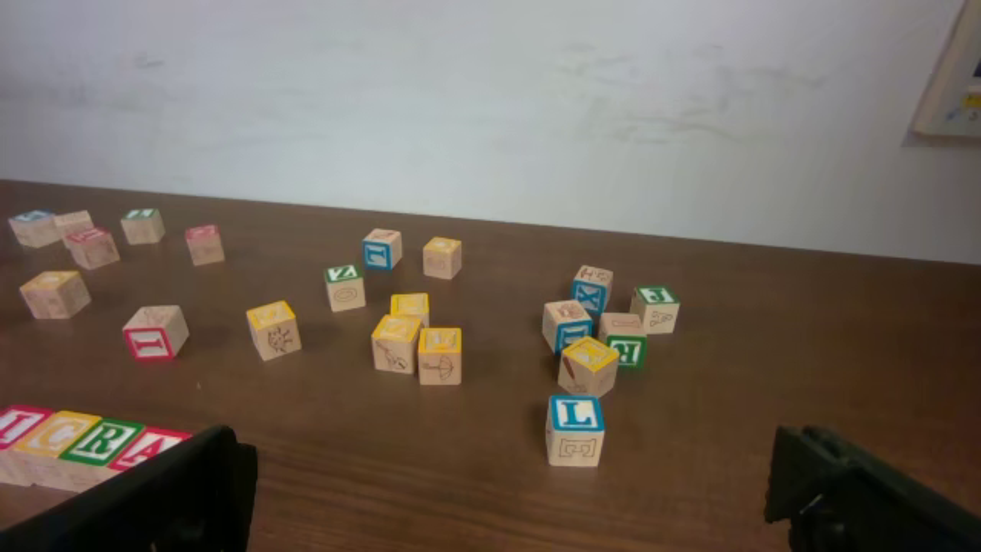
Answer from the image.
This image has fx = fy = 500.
### Suppose a camera move to centre the cube located at (55, 296) is too small. Which side of centre will the cube located at (55, 296) still be on, left or right? Answer in JSON.
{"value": "left"}

### If you're looking at the cube located at (55, 296) in the image and want to look at the plain wooden block located at (440, 339) next, which way do you shift your gaze, right or left? Answer in JSON.
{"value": "right"}

